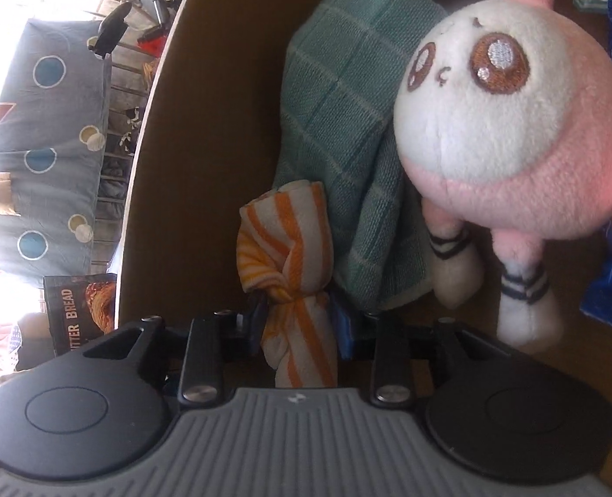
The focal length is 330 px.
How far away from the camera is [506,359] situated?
66 millimetres

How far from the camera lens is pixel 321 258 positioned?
122 mm

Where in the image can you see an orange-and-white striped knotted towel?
(292, 261)

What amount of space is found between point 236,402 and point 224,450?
0.01 meters

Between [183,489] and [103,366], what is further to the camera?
[103,366]

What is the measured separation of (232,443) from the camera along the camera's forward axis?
0.05 metres

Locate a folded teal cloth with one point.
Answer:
(345, 86)

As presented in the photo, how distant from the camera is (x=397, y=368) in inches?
2.73

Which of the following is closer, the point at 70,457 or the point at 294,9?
the point at 70,457

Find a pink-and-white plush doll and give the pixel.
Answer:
(507,112)

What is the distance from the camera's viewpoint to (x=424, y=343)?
0.09 m

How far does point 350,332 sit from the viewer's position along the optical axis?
9.6cm

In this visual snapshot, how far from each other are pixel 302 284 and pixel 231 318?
3.1cm

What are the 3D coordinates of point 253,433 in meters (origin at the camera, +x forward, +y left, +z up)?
(0.050, 0.009, -0.033)

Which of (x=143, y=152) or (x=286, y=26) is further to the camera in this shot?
(x=286, y=26)

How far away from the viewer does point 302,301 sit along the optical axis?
0.398 feet

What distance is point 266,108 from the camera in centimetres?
17.0

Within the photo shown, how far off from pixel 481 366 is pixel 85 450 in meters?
0.08

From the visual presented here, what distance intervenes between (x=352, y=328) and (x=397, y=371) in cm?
2.9

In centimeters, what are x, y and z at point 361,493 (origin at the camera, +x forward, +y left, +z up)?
(3.8, -0.8, -3.6)
